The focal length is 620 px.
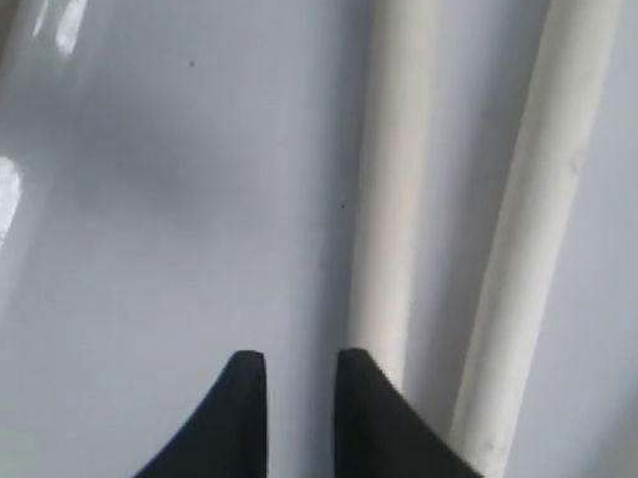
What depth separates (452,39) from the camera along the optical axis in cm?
14.9

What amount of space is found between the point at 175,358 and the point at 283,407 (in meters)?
0.033

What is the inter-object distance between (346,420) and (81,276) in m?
0.105

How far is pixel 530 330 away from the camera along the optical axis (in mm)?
155

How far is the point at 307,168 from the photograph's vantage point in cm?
15.9

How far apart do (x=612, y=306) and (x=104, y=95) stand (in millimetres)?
140

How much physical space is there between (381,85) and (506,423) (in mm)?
90

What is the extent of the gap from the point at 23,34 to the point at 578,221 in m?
0.149

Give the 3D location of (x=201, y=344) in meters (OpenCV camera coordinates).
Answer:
(-0.032, 0.029, 0.171)

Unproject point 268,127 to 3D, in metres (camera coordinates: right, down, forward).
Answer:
(-0.013, -0.029, 0.159)

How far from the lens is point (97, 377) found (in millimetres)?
178

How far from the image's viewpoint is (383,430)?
87 mm

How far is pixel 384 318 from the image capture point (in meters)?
0.161

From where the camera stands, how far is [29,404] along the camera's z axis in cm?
18.3

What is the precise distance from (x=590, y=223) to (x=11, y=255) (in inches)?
6.10

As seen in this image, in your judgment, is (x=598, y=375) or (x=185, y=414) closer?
(x=598, y=375)

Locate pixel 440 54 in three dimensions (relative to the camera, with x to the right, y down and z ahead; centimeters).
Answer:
(2.9, -4.4, 15.0)

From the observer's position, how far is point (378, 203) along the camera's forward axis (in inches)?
6.18

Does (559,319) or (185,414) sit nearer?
(559,319)

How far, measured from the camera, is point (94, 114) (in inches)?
6.58

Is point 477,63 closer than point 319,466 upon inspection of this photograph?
Yes
